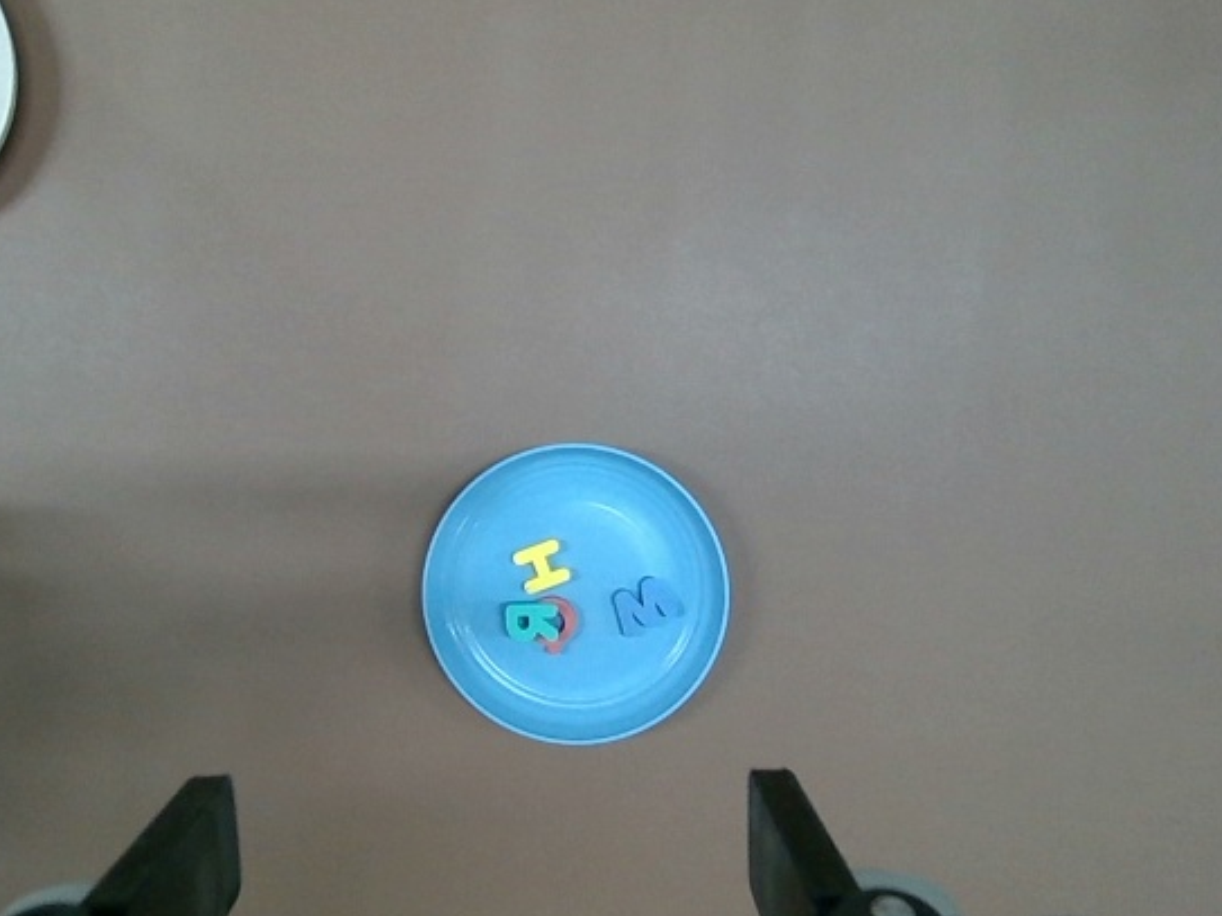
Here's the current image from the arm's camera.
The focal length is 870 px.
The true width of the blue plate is 0.197 metres.
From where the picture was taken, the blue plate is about 0.577 metres away.
